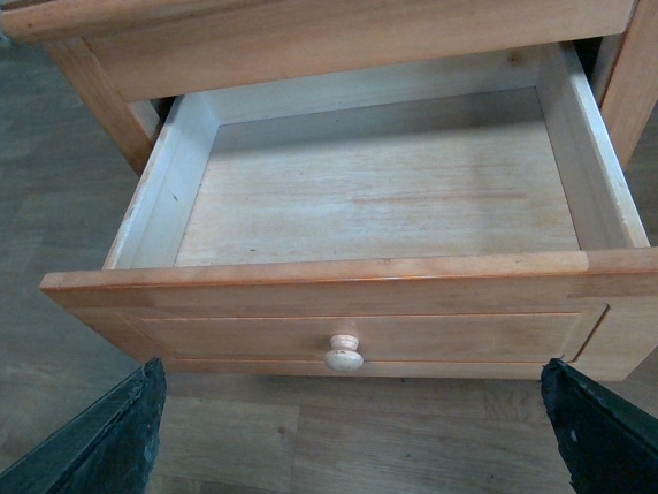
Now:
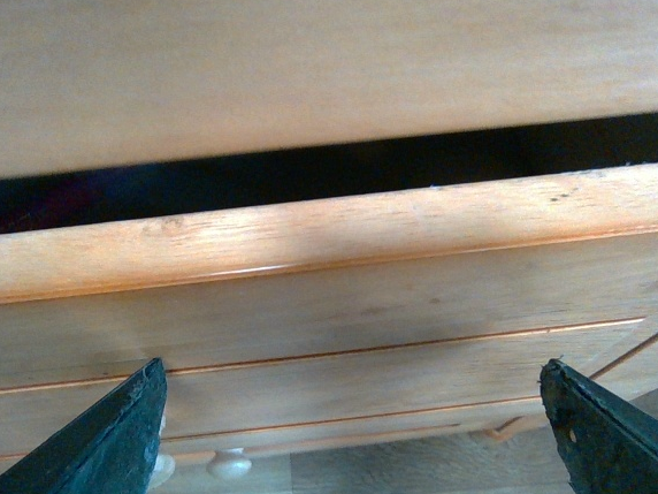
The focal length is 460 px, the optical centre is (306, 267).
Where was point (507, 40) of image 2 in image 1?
[466, 28]
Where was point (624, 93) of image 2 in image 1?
[499, 39]
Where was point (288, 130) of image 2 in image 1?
[418, 51]
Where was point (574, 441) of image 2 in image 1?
on the gripper
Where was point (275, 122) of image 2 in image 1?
[415, 49]
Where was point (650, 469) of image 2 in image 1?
on the gripper
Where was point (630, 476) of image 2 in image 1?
on the gripper
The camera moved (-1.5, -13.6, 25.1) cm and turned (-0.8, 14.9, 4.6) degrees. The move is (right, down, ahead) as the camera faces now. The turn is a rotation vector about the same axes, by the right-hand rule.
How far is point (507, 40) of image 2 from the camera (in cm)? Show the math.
In image 1: (466, 28)
Lens distortion: small
Without the rotation = (466, 28) rotated by (0.8, -14.9, -4.6) degrees = (322, 25)
Parallax in x = 322 - 507 = -185 px
Pixels from centre = 322 - 306 = 16 px
Depth = (focal length × move right - pixels from centre × move ahead) / parallax = (460 × (-1.5) - 16 × 25.1) / (-185) = (-690 - 401.6) / (-185) = -1091.6 / (-185) = 5.9 cm
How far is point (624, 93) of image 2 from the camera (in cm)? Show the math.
In image 1: (499, 39)
Lens distortion: small
Without the rotation = (499, 39) rotated by (0.8, -14.9, -4.6) degrees = (353, 37)
Parallax in x = 353 - 624 = -271 px
Pixels from centre = 353 - 306 = 47 px
Depth = (focal length × move right - pixels from centre × move ahead) / parallax = (460 × (-1.5) - 47 × 25.1) / (-271) = (-690 - 1179.7) / (-271) = -1869.7 / (-271) = 6.9 cm
